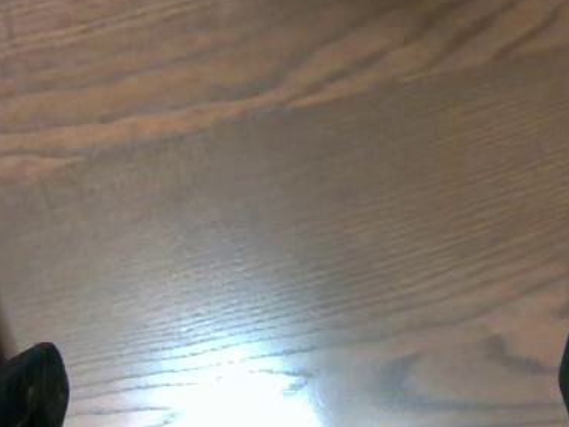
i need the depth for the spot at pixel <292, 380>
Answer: 33.8 cm
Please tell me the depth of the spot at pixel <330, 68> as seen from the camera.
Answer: 32.2 cm
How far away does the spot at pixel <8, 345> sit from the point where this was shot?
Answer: 34.5 cm
